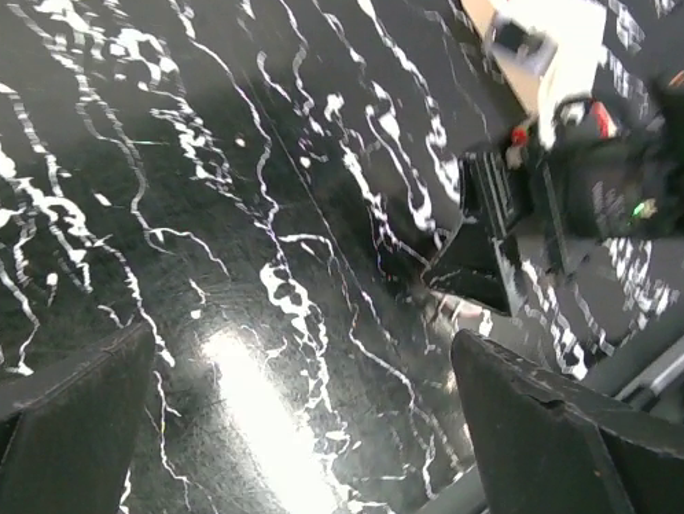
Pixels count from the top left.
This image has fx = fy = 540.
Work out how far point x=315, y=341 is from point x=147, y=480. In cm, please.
13.8 cm
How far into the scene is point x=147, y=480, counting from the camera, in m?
0.314 m
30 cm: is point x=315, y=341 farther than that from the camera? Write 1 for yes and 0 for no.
1
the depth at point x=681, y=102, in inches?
8.2 in
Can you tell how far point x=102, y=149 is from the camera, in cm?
34.4 cm
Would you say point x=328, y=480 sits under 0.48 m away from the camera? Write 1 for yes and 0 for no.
1
